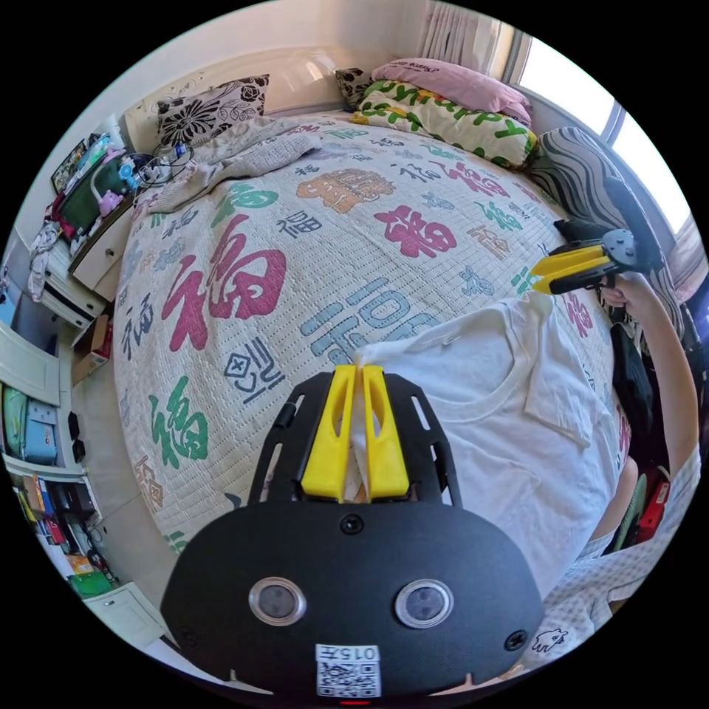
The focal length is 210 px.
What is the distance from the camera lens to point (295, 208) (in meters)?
0.300

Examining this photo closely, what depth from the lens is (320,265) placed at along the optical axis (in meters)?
0.254

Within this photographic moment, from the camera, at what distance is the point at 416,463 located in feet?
0.219

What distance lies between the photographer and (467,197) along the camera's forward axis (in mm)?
339

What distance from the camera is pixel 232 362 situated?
20.8 centimetres

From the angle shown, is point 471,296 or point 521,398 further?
point 471,296

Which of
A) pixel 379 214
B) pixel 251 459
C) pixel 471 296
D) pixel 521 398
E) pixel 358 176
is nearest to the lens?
pixel 251 459

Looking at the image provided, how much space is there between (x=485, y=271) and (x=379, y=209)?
20.4cm

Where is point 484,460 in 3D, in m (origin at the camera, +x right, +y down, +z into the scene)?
(0.146, 0.113, 0.193)

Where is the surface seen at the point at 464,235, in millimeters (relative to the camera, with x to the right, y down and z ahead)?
(185, -215, 290)

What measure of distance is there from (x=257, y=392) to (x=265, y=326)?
78 mm

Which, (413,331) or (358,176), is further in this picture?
(358,176)

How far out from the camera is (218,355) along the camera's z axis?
0.209m

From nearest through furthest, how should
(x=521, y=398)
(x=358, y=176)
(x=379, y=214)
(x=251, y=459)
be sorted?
(x=251, y=459) → (x=521, y=398) → (x=379, y=214) → (x=358, y=176)

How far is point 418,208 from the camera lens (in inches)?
12.10

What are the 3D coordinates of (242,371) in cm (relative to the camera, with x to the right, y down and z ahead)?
(-12.6, 1.2, 20.7)

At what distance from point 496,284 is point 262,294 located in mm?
334

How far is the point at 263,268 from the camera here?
0.814 feet

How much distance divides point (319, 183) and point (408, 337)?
0.384 m

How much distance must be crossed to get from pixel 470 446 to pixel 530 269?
1.116 feet

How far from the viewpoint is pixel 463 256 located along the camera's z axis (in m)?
0.273

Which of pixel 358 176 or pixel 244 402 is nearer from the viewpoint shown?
pixel 244 402

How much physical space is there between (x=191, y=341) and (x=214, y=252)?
0.161 m
